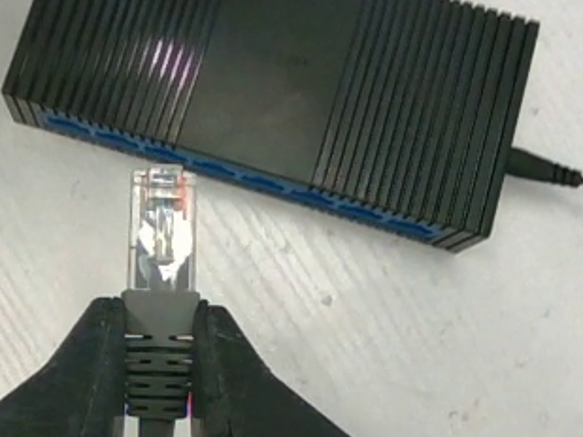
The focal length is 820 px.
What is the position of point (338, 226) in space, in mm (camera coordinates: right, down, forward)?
(13, 3, 252)

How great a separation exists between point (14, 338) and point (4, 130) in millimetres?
63

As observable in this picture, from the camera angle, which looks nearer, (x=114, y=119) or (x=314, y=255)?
(x=114, y=119)

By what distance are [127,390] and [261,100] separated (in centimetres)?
11.6

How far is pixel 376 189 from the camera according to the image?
0.228m

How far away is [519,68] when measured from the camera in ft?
0.785

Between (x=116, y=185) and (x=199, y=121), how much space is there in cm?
3.8

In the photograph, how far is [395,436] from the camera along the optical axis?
0.802 feet

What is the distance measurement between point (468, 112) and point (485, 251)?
0.152ft

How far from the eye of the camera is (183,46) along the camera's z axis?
0.742ft

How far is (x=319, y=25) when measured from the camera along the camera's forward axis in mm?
233

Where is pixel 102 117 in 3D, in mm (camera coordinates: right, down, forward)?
(-52, -28, 219)

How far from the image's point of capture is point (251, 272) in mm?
245

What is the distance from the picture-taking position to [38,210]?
0.781 ft

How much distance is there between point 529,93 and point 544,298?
6.4 centimetres

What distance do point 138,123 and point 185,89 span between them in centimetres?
1.6

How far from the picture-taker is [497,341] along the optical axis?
0.254 m

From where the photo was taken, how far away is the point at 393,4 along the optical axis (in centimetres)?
23.8

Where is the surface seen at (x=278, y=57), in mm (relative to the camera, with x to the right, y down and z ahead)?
(-4, -45, 230)

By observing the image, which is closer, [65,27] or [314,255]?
[65,27]

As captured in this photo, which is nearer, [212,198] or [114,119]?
[114,119]
